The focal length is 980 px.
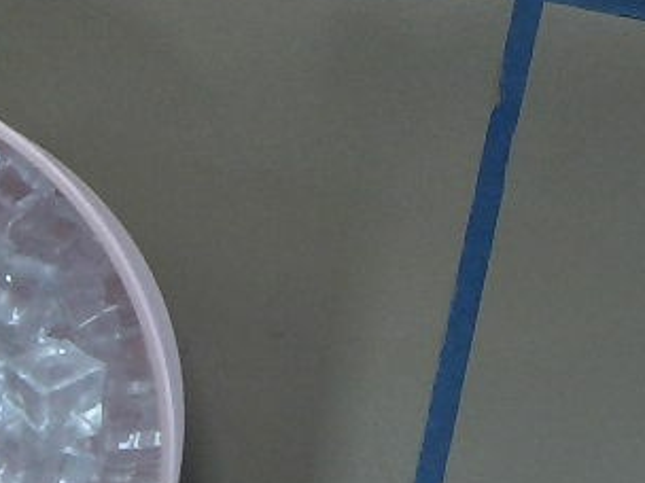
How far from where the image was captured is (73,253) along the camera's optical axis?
1.015 feet

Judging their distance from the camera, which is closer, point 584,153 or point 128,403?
point 128,403

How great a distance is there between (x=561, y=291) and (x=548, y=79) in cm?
7.5

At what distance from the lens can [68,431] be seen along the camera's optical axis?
304mm

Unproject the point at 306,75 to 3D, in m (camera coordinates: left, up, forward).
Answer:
(0.006, 0.059, 0.347)

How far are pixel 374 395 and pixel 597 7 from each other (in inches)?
6.22

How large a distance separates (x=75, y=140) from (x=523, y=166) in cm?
15.9

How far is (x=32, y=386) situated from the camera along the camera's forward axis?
0.304 metres

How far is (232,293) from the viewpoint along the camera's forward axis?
1.169 feet

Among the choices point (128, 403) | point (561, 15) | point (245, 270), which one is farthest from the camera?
point (245, 270)

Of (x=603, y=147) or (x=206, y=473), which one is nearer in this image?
(x=603, y=147)

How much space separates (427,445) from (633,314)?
0.282 feet

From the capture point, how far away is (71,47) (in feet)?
1.175

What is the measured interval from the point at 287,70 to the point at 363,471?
5.67 inches

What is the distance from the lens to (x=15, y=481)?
1.016 feet

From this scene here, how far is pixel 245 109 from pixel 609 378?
16.0 centimetres

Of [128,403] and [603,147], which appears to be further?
[603,147]

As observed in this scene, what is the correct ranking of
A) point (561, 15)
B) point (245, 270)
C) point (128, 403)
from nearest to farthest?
point (128, 403) → point (561, 15) → point (245, 270)

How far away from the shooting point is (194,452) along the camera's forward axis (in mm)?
363

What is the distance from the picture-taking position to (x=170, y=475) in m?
0.262

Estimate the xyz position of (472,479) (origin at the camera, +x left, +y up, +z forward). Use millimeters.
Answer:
(-53, -84, 350)

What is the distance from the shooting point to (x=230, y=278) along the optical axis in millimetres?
356

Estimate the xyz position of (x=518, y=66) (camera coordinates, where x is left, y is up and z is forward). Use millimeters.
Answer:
(-69, 61, 337)
